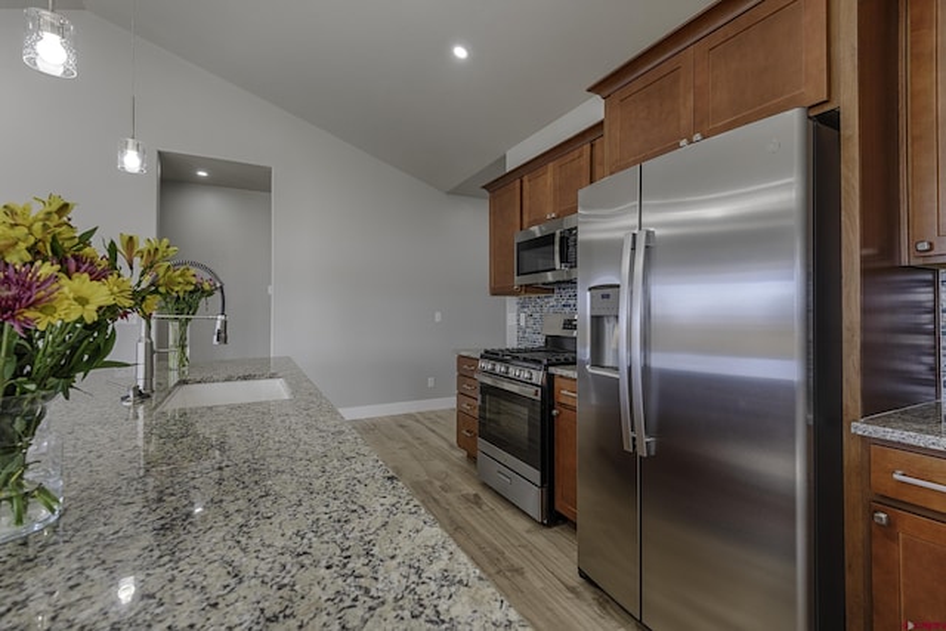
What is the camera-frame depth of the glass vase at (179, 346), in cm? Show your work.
Opposite edges: (177, 318), (177, 381)
True span parallel to the image plane ≈ 31.0 cm
Span in pixels = 381 − 318 = 63 px
Focal length ≈ 440 px
Depth = focal length × true span ÷ span in pixels = 440 × 31.0 ÷ 63 = 216.5 cm
